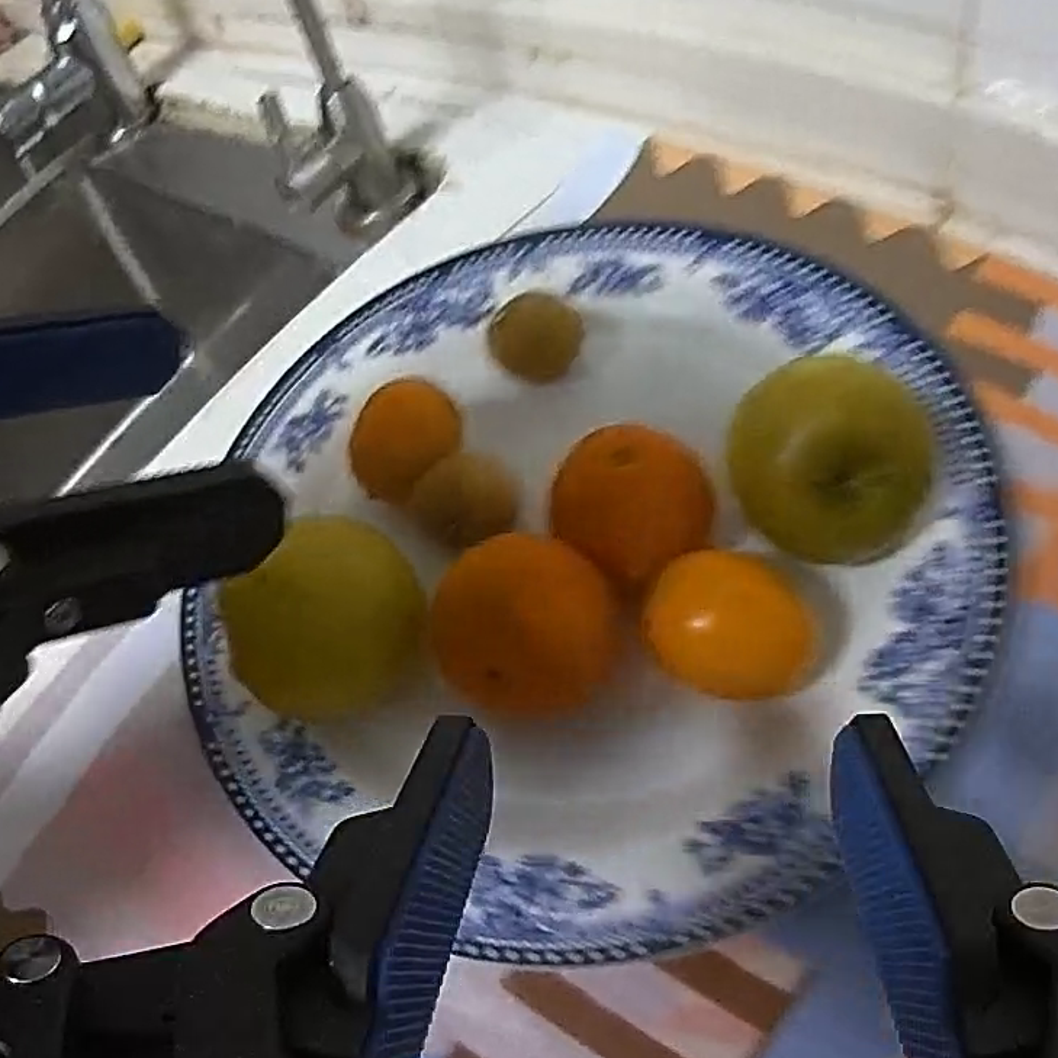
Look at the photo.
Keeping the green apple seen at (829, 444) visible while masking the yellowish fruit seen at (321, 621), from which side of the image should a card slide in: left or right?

left

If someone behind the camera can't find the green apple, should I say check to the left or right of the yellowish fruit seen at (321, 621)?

right

